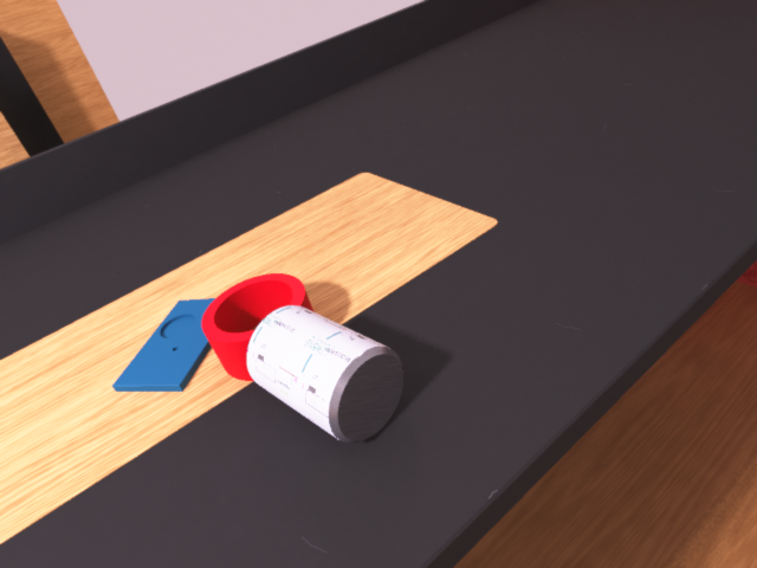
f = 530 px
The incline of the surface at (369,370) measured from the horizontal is 90°.
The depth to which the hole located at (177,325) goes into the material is 0.4 cm.
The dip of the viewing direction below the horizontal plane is 34°.
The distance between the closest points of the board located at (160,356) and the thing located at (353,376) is 9.3 cm.
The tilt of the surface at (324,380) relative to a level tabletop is 37°.
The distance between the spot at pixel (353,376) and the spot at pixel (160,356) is 26.2 cm.
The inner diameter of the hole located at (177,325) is 3.9 cm.
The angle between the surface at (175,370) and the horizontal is 0°.
